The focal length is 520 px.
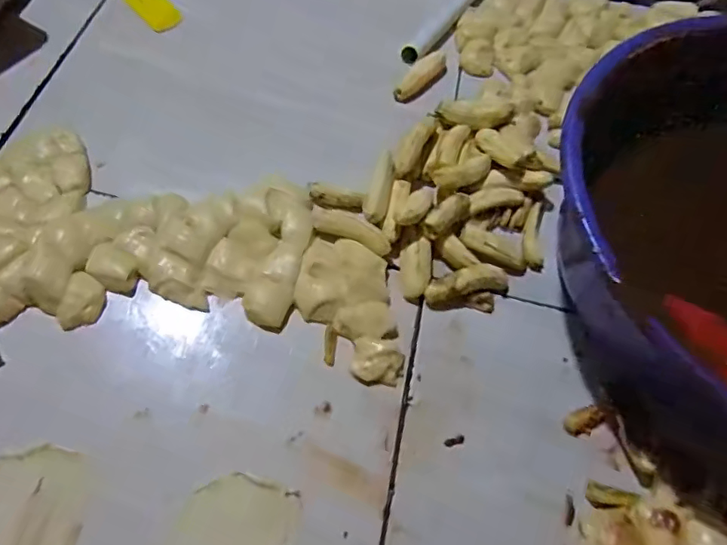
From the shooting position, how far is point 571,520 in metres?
0.466

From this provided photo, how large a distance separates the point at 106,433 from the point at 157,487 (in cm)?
6.6

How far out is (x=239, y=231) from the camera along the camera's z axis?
0.516 m

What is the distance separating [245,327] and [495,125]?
36.8 cm

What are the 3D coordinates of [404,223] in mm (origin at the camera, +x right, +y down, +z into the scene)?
(38, -49, 518)

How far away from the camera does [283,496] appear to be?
43.5 cm

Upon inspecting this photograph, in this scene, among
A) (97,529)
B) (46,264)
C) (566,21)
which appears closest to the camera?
(97,529)

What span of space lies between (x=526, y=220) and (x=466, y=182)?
79 mm

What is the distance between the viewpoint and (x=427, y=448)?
475 mm

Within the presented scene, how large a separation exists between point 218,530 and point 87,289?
244mm

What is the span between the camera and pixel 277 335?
1.627 ft

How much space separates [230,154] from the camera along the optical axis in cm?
66.9

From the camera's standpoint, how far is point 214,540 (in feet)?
1.359

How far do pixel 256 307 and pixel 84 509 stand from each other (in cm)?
21.8

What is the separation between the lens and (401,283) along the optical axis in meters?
0.533

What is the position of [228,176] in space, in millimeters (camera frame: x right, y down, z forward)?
(-183, -130, 673)

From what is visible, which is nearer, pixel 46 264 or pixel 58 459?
pixel 58 459

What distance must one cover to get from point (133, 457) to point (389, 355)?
24.0 cm

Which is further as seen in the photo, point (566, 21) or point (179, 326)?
point (566, 21)

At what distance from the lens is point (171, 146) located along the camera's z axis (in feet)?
1.993

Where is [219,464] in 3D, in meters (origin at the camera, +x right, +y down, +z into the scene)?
(-0.123, 0.161, 0.438)

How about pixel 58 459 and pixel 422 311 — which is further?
pixel 422 311

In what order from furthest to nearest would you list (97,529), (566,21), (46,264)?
1. (566,21)
2. (46,264)
3. (97,529)
